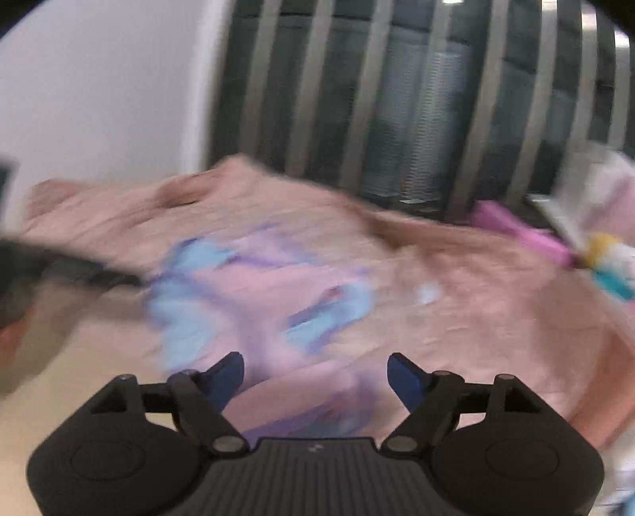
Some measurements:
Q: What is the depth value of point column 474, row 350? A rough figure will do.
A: 0.31 m.
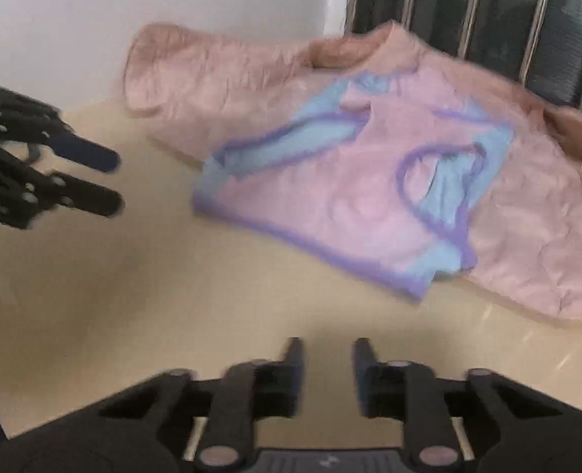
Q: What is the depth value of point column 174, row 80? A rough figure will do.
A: 0.55 m.
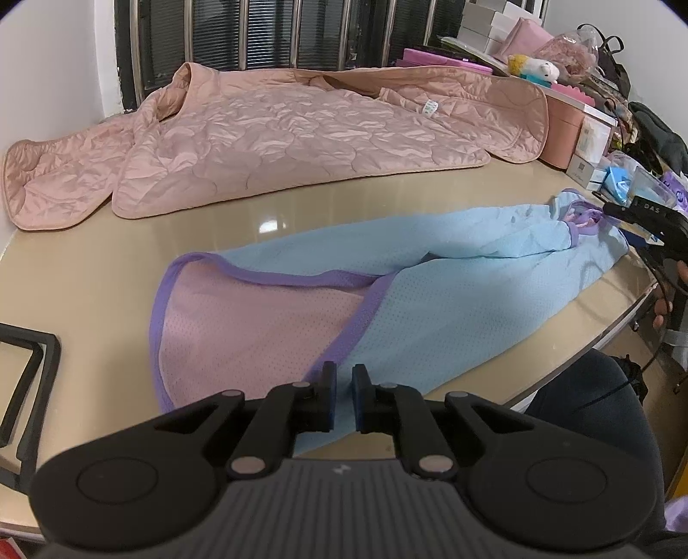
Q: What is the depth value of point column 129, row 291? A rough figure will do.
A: 0.20 m.
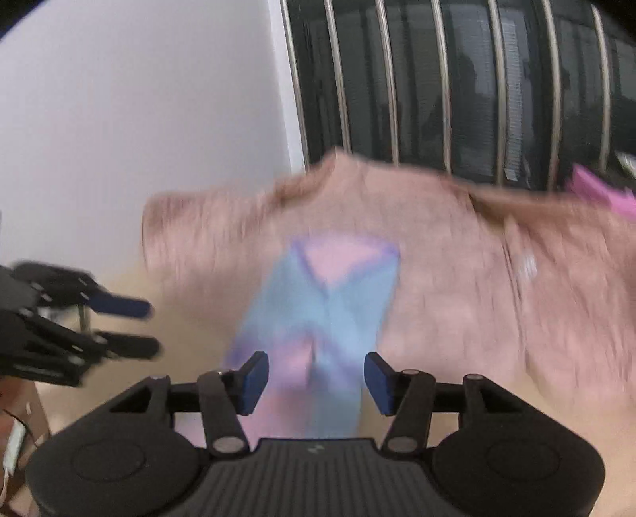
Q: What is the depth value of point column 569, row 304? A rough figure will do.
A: 0.27 m.
